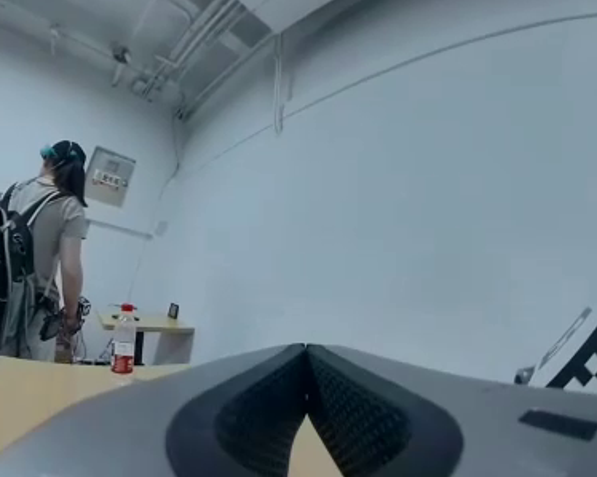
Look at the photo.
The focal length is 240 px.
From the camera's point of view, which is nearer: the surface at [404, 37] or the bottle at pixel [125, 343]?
Between the surface at [404, 37] and the bottle at pixel [125, 343], the one more in the foreground is the bottle at pixel [125, 343].

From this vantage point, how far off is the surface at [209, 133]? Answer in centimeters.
Looking through the camera, the surface at [209, 133] is about 232 centimeters away.

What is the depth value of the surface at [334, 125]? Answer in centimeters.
In this image, the depth of the surface at [334, 125] is roughly 118 centimeters.

